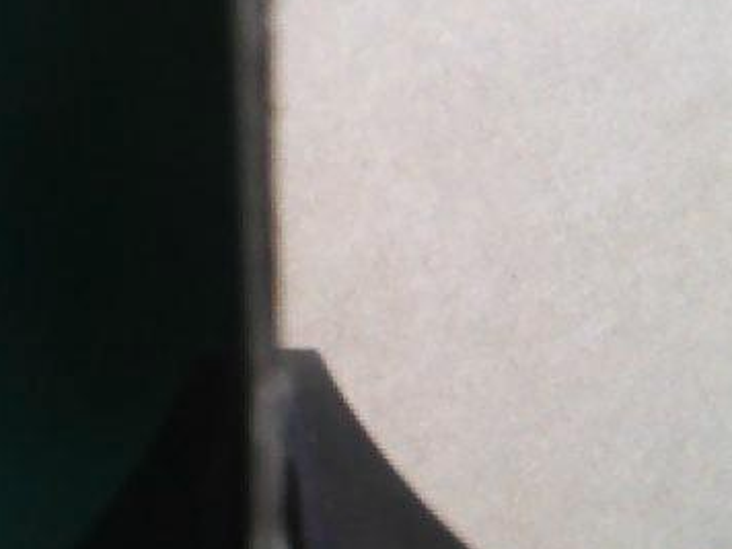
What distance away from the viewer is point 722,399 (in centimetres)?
24.0

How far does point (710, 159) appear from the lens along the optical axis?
21.2 cm

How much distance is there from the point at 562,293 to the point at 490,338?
18mm

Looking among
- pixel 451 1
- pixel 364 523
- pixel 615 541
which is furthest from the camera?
pixel 615 541

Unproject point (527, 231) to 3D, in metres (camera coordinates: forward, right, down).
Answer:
(0.197, 0.030, -0.008)

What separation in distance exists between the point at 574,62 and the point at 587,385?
0.069m

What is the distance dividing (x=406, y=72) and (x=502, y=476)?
90mm

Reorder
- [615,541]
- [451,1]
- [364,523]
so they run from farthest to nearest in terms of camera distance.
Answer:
1. [615,541]
2. [451,1]
3. [364,523]

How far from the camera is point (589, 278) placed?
0.686 ft

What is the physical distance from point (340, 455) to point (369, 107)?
8.9cm

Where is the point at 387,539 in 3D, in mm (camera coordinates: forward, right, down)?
(81, 1, 20)

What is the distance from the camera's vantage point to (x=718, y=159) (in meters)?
0.213

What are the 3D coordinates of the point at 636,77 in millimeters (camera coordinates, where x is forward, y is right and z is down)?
(195, 50, -37)

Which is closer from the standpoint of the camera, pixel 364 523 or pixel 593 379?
pixel 364 523

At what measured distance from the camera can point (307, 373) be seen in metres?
0.111

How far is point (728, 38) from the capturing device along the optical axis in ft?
0.659

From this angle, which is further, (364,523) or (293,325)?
(293,325)

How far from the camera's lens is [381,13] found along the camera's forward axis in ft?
0.540

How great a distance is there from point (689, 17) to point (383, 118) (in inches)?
2.54

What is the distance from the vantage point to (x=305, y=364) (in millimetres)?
113

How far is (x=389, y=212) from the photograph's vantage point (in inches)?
7.11

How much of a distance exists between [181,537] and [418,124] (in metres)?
0.110

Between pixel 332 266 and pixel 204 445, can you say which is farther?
pixel 332 266
